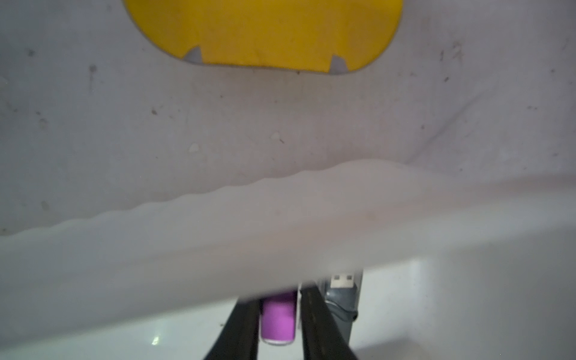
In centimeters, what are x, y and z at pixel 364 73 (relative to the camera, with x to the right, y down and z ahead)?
(3.1, -3.8, 7.9)

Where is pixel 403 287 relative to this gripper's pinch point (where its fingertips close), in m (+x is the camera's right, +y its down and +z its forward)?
(0.065, 0.005, 0.014)

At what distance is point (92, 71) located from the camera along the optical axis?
7.3cm

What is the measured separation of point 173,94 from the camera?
3.02 inches

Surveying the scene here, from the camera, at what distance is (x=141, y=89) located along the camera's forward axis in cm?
7.6

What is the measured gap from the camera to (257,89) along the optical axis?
0.078m

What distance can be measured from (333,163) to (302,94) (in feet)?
0.095

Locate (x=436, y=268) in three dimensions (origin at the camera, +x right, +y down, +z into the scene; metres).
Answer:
(0.081, 0.045, 0.106)

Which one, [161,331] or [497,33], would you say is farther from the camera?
[161,331]

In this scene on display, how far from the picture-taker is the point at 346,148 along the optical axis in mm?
85

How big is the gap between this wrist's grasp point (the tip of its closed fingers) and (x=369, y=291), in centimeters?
4.8

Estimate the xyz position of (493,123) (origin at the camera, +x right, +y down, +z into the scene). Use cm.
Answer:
(9.2, -2.2, 8.9)

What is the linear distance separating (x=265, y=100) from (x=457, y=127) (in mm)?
84

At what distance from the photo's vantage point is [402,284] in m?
0.108

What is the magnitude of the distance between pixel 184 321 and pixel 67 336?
0.058 meters

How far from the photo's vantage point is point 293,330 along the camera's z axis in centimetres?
7.8

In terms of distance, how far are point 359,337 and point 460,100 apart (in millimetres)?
126

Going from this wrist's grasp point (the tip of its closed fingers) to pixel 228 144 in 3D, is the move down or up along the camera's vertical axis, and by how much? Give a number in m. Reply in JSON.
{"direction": "up", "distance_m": 0.063}

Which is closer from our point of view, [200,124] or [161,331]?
[200,124]

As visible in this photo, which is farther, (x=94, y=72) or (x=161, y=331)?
(x=161, y=331)

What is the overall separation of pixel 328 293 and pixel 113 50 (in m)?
0.129

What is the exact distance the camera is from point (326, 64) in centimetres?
7.6

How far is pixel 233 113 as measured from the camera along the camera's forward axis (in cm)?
7.9

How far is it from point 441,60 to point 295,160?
0.226 feet

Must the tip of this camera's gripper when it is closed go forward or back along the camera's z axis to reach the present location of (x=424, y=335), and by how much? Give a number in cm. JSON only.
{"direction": "forward", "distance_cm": 2.6}
